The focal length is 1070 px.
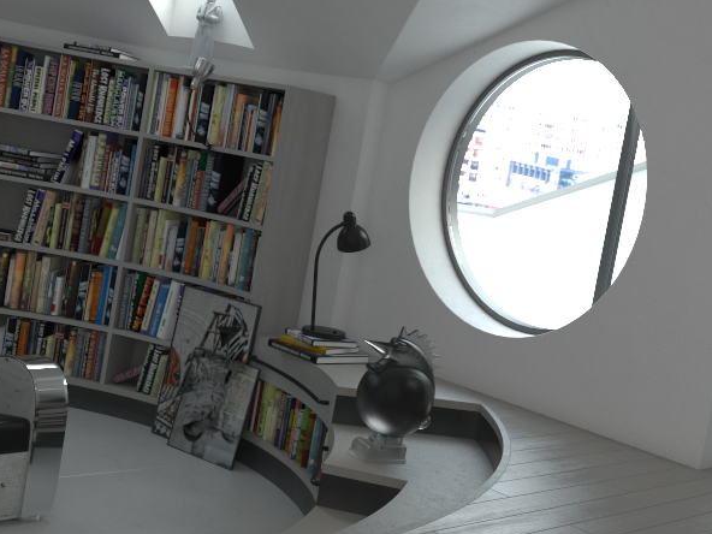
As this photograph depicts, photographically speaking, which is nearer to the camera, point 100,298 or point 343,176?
point 343,176

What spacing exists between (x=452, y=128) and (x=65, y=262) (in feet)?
8.42

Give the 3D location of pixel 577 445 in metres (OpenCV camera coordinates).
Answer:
(0.95, 0.76, 4.50)

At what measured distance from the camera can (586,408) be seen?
15.9 ft

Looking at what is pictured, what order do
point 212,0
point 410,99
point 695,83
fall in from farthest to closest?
point 212,0, point 410,99, point 695,83

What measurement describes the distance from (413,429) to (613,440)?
3.20 feet

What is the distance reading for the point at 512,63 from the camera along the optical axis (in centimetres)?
555

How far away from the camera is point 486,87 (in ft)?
18.7

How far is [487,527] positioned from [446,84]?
2917 mm

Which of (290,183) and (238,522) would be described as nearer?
(238,522)

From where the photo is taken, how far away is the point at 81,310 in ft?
21.1

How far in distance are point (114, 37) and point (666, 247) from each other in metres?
3.67

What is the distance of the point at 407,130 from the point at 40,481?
2.57 metres

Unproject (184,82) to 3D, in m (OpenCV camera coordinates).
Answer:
(-0.98, -1.06, 6.23)

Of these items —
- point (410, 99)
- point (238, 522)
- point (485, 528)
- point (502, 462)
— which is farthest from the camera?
point (410, 99)

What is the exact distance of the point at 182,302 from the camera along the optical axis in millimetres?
6147

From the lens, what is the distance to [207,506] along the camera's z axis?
16.8 ft

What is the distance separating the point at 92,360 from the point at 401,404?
9.01ft

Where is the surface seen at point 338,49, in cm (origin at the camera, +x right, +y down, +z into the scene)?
(-9, -116, 573)

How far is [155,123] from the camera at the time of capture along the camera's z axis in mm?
6268

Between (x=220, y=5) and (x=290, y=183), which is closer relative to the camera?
(x=290, y=183)

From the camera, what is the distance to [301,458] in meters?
5.44

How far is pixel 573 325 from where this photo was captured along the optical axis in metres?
4.92
